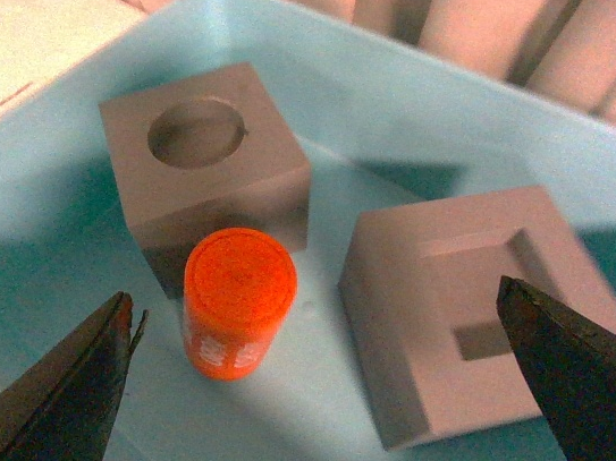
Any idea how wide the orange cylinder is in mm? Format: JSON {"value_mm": 41}
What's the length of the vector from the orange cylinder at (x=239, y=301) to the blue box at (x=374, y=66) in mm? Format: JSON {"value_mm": 163}
